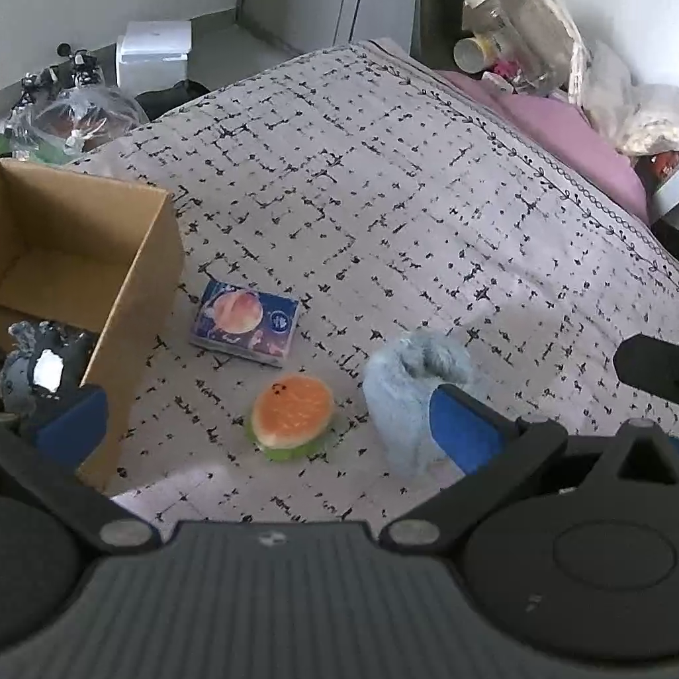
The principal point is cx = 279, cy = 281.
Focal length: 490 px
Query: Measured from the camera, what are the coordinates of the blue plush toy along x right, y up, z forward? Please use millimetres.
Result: 84, -70, 271
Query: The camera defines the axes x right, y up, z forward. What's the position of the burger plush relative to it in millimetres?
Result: 14, -92, 303
